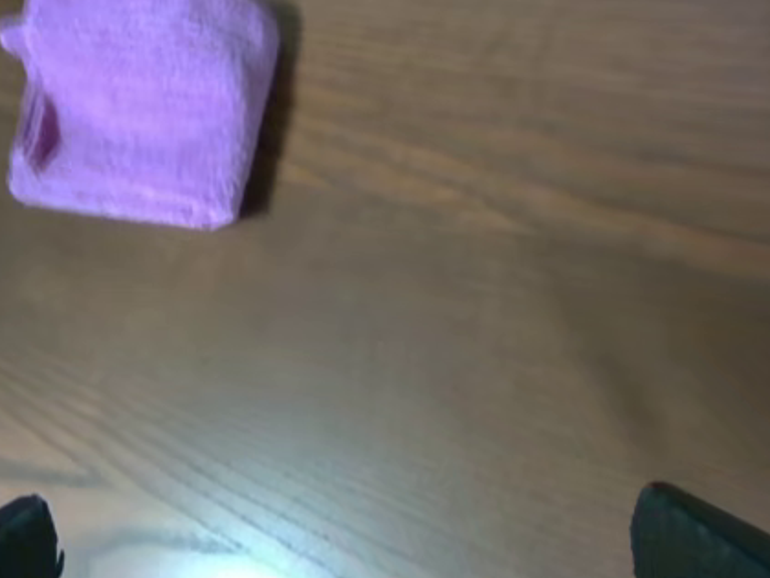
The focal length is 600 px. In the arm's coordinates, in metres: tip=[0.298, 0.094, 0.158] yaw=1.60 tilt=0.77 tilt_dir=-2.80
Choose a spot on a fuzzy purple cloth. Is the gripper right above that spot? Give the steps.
Fuzzy purple cloth: pixel (145, 59)
Where the gripper would land: (448, 514)
Error right in the picture ≈ -0.134 m
Error up in the picture ≈ 0.217 m
Picture right, in the arm's axes = (cos(yaw), sin(yaw)) = (cos(1.60), sin(1.60)) = (-0.029, 1.000)
Picture up, in the arm's axes = (-sin(yaw), cos(yaw)) = (-1.000, -0.029)
Move = error right × picture right + error up × picture up = -0.134 × (-0.029, 1.000) + 0.217 × (-1.000, -0.029) = (-0.213, -0.140) m
Goal = tip + move = (0.298, 0.094) + (-0.213, -0.140) = (0.085, -0.046) m
Length of the move = √((-0.213)² + (-0.140)²) = 0.255 m
Lined up (within 0.02 m)? 0.255 ≥ 0.02, so no
